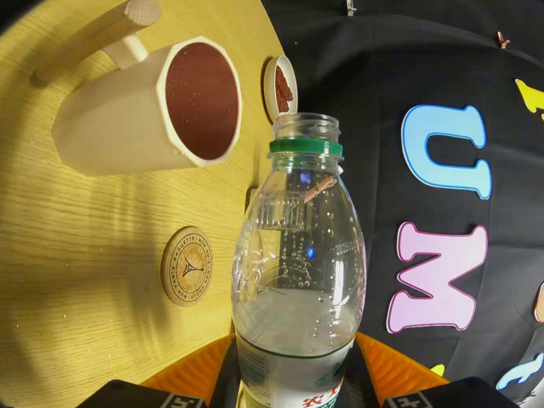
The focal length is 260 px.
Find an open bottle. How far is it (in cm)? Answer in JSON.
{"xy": [298, 273], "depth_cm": 9.4}
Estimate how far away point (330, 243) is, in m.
0.095
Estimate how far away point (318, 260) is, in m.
0.094
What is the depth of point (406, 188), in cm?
64.8
